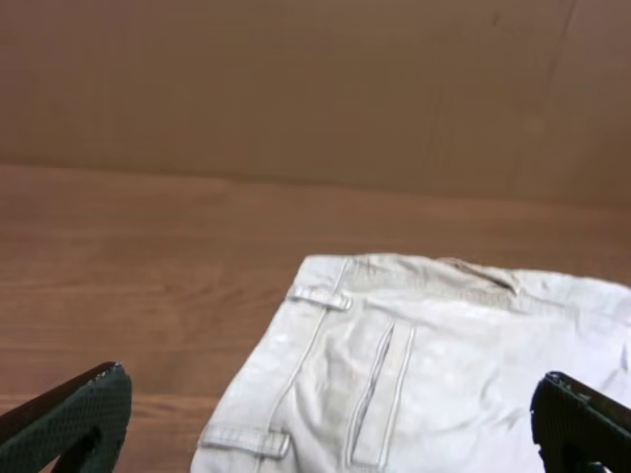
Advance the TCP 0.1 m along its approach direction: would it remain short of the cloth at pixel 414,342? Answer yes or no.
yes
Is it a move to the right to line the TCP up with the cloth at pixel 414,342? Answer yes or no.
yes
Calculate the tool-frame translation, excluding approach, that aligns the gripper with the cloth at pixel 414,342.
0.061 m right and 0.142 m down
